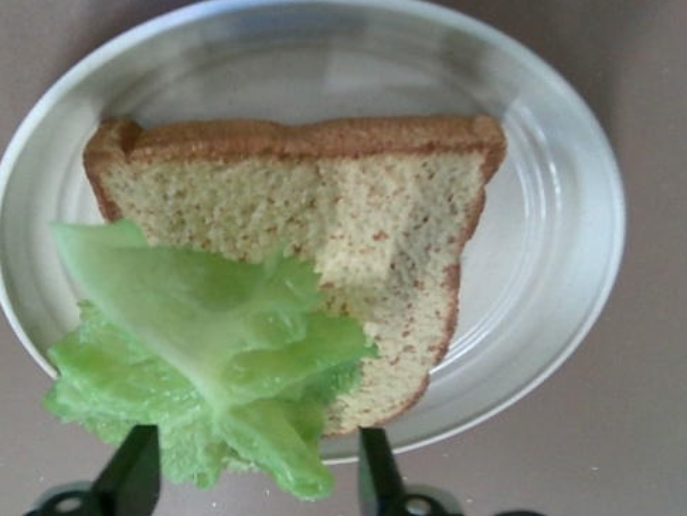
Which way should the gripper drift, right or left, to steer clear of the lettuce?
right
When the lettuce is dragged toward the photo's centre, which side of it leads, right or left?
right
